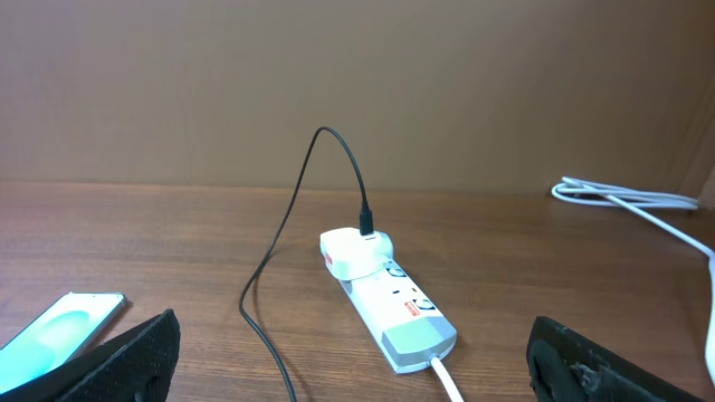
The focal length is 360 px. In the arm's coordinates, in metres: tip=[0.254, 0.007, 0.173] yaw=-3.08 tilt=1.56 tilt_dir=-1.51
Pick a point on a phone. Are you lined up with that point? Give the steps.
Phone: at (65, 328)
Spot straight below the gripper: below the image
Error right in the image ≈ -0.270 m
Error up in the image ≈ 0.182 m
Image right, in the arm's axes = (cos(yaw), sin(yaw)) = (cos(-3.08), sin(-3.08)) = (-0.998, -0.062)
Image up, in the arm's axes = (-sin(yaw), cos(yaw)) = (0.062, -0.998)
Move = error right * image right + error up * image up = -0.270 * (-0.998, -0.062) + 0.182 * (0.062, -0.998) = (0.281, -0.165) m
Goal = tip + move = (0.254, 0.007) + (0.281, -0.165) = (0.535, -0.158) m
Length of the move = sqrt(0.281^2 + (-0.165)^2) = 0.326 m
Lined up (within 0.02 m)? 0.326 >= 0.02, so no
